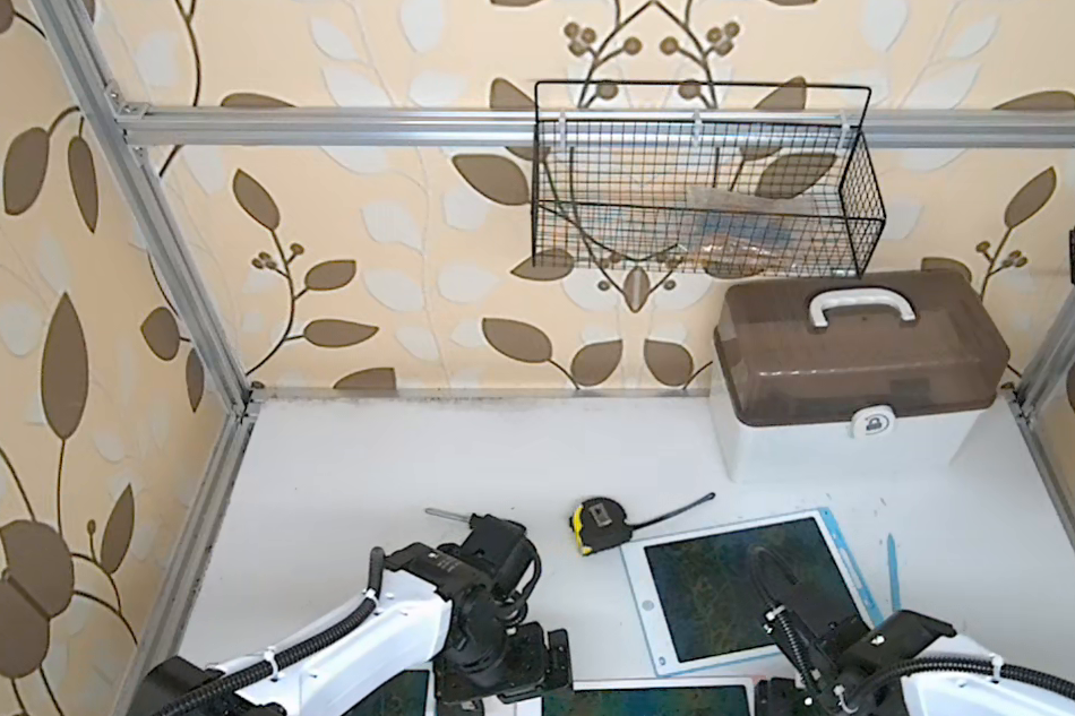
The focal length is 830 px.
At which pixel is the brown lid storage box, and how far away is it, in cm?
(817, 388), 108.8 cm
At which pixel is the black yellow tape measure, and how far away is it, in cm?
(596, 525), 104.7 cm
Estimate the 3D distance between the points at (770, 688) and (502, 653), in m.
0.26
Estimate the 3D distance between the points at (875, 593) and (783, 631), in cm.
36.9
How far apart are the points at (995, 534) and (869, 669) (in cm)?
56.2
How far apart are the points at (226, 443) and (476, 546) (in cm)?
68.6
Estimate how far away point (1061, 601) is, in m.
1.02
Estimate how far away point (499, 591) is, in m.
0.74
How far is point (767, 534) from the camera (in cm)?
107.6
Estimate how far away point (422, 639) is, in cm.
61.8
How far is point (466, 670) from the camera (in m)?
0.75
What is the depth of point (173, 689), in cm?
46.8
